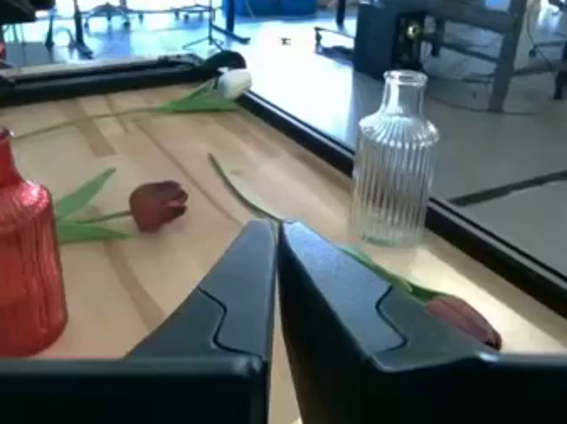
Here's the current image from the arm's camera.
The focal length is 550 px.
(1) How wide is the red tulip near x=157, y=199, for grasping purposes?
Solution: roughly 4.2 cm
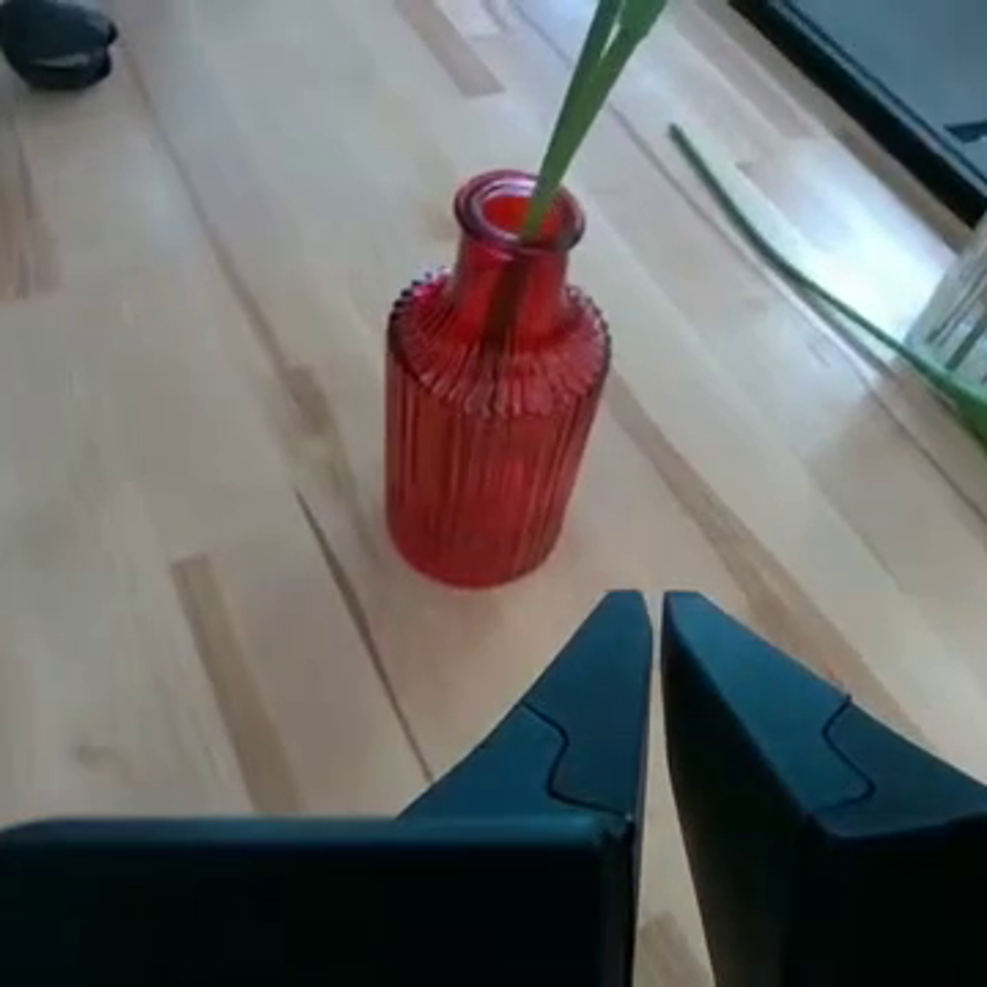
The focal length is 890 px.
(2) How wide is the red ribbed vase, for grasping purposes?
Solution: roughly 5.6 cm
